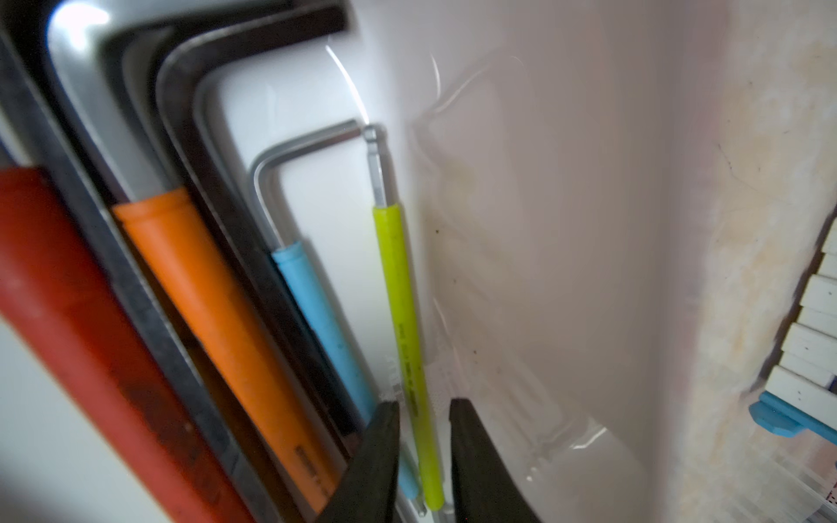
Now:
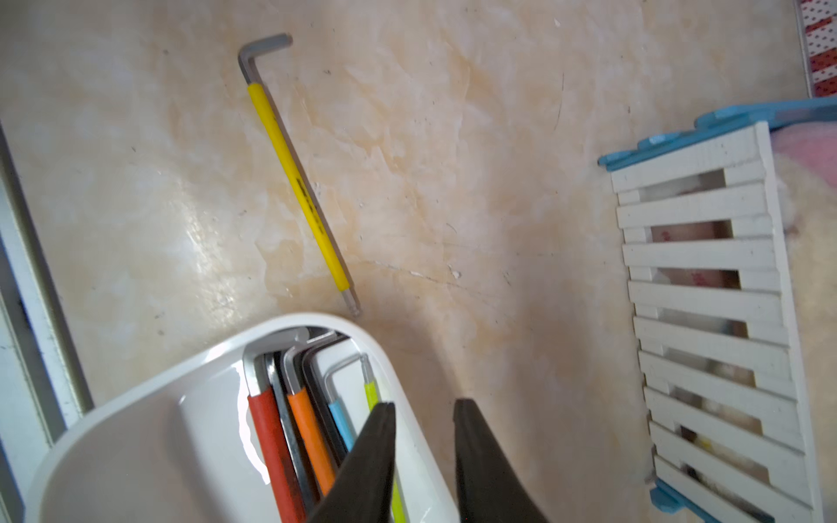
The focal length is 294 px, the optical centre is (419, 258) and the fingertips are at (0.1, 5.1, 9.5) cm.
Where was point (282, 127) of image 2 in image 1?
out of view
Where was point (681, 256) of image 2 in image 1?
out of view
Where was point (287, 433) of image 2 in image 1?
[138, 316]
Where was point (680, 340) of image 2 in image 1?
out of view
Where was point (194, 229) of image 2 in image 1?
out of view
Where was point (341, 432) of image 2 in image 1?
[314, 322]
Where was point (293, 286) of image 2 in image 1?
out of view
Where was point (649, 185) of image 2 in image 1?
out of view
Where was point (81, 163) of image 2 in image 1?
out of view
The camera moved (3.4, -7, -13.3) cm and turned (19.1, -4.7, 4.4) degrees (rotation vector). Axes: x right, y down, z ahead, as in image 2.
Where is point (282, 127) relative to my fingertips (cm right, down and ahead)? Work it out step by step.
Same point in image 1: out of view, so can't triangulate
Depth by eye: about 20.4 cm
Right of the camera: about -9.6 cm
Down from the camera: about -8.5 cm
Offset = (right, down, depth) - fingertips = (-9.6, -8.5, 20.4) - (0.1, 5.1, 9.5) = (-9.7, -13.6, 10.9) cm
Between the fingers? no
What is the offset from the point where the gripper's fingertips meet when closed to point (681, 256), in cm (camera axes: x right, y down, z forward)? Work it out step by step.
Same point in image 1: out of view, so can't triangulate
Depth by eye: about 22.5 cm
Right of the camera = (x - centre x) * depth / focal length = (681 - 419) * 22.5 / 294 = 20.1 cm
Down from the camera = (y - centre y) * depth / focal length = (256 - 258) * 22.5 / 294 = -0.2 cm
Offset = (right, down, depth) - fingertips = (20.1, -0.2, 22.5) - (0.1, 5.1, 9.5) = (20.0, -5.3, 13.0) cm
Between the fingers? no
